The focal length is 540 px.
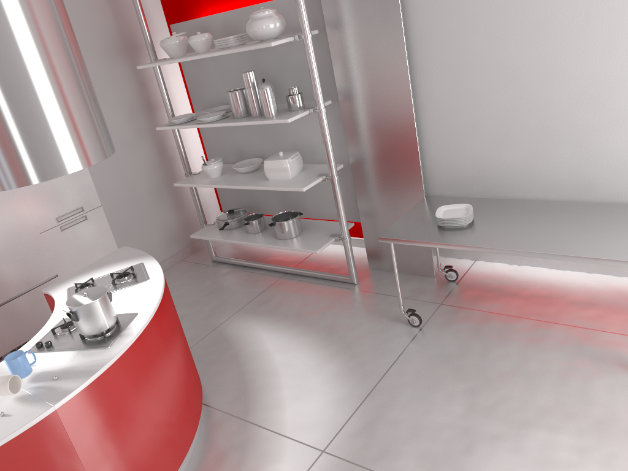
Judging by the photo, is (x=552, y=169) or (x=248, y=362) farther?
(x=248, y=362)

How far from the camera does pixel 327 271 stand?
15.5 ft

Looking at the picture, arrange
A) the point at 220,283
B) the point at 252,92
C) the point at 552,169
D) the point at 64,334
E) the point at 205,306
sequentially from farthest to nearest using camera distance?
the point at 220,283, the point at 205,306, the point at 252,92, the point at 552,169, the point at 64,334

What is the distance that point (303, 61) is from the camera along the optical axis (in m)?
4.17

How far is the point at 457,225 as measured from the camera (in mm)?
3400

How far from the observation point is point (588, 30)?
300 cm

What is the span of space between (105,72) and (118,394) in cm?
334

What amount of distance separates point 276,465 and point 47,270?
2.80 metres

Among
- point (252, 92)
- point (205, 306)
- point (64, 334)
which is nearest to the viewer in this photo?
point (64, 334)

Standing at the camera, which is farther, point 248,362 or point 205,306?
point 205,306

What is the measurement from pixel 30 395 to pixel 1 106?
119 cm

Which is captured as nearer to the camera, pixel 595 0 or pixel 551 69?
pixel 595 0

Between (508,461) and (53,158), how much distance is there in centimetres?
247

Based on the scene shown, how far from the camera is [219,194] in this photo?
17.8ft

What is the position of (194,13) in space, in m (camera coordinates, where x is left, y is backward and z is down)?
(1.10, -5.00, -2.04)

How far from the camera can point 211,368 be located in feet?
12.2

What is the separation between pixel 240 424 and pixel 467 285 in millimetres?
1939

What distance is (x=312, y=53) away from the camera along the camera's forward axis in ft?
12.2

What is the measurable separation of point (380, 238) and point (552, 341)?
120 centimetres

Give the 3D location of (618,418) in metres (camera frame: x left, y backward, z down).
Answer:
(-1.48, -2.65, 0.89)

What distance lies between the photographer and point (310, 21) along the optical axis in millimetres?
3983

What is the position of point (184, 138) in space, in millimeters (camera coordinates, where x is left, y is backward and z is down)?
(1317, -5546, -985)

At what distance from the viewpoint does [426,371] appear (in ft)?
10.7
